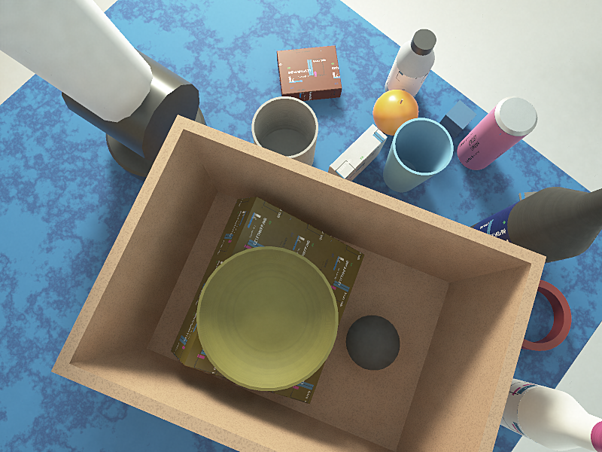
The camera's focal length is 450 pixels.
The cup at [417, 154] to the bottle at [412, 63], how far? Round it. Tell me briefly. Straight line: 12 cm.
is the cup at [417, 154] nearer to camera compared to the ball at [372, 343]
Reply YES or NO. NO
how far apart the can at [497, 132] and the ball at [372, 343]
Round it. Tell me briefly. Approximately 30 cm.
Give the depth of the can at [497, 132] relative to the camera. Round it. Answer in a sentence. It's 55 cm away.
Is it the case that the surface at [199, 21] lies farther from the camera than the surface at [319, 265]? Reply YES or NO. YES
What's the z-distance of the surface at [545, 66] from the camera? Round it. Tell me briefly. Roughly 172 cm.
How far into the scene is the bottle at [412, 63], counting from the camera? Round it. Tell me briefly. Around 60 cm.
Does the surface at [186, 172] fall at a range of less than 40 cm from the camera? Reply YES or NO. NO
